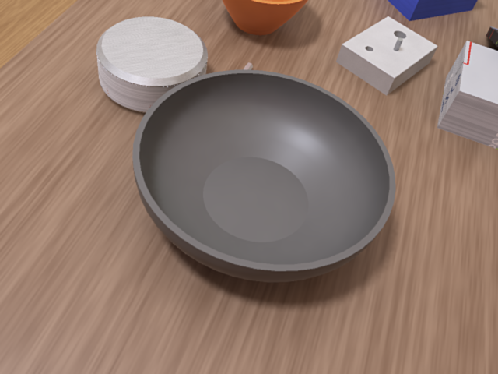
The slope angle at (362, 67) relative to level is 90°.
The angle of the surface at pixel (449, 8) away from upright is 0°.
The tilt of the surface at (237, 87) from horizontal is 76°.
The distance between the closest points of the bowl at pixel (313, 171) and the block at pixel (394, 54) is 10 cm.
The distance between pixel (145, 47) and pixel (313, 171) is 16 cm.
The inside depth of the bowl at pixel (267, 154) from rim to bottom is 4 cm.
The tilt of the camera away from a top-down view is 40°.
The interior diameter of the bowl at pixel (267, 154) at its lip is 16 cm.
